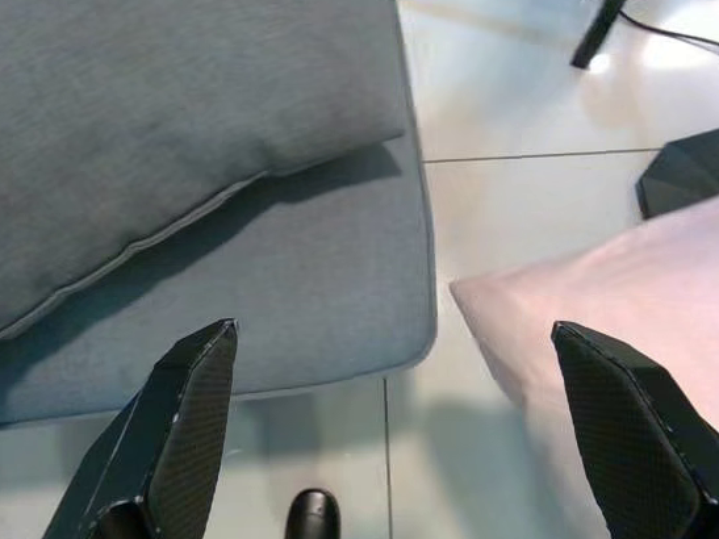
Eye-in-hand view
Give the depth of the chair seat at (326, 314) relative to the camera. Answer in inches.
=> 14.1 inches from the camera.
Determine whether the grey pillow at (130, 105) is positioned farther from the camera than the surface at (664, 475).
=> yes
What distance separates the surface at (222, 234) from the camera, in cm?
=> Approximately 36.7 centimetres.
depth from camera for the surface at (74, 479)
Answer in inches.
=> Roughly 2.7 inches.
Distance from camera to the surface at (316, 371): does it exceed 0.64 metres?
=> no
